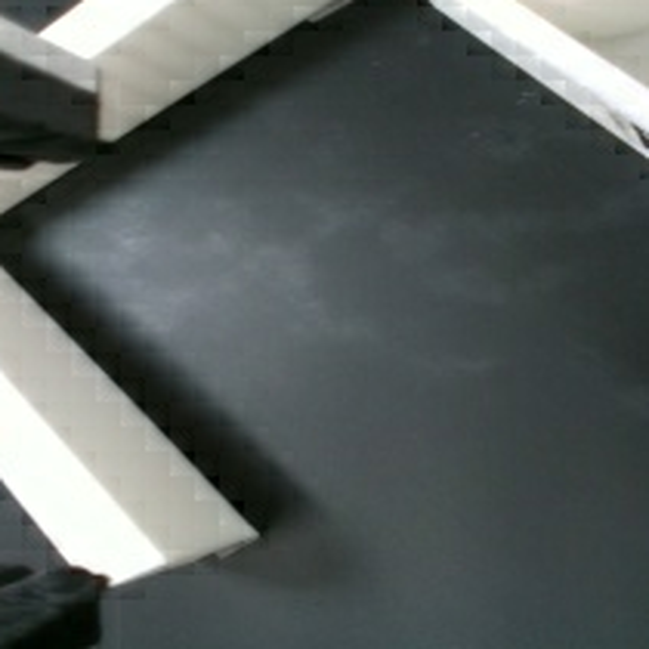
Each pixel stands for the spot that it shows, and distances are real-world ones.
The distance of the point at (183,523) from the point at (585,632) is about three inches.
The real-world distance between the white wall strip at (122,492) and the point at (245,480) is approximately one inch.
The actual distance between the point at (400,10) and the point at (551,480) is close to six inches.
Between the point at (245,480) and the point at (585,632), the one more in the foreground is the point at (585,632).
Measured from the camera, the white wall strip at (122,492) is six inches away.
